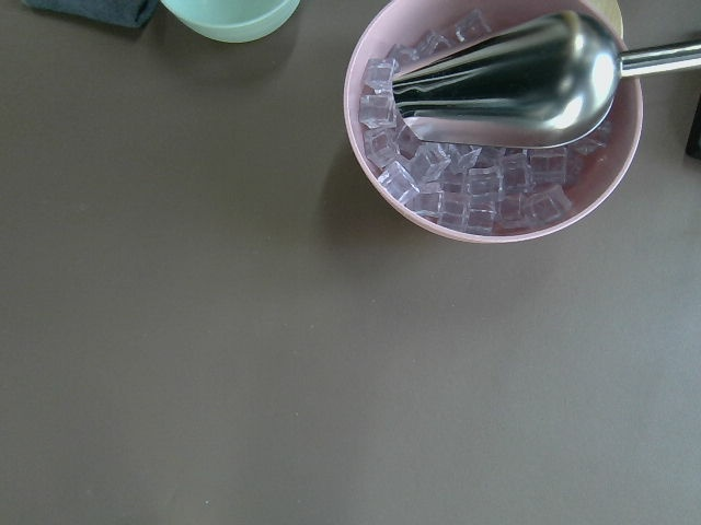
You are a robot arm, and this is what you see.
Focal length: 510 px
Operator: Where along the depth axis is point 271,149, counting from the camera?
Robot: roughly 44.0 centimetres
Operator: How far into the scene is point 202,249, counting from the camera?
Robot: roughly 42.6 centimetres
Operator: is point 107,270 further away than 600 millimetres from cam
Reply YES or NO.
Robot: NO
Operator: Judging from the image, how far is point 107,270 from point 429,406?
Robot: roughly 28.8 centimetres
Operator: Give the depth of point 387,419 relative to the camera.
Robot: roughly 39.6 centimetres
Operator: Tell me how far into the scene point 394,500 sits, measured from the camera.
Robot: roughly 38.6 centimetres
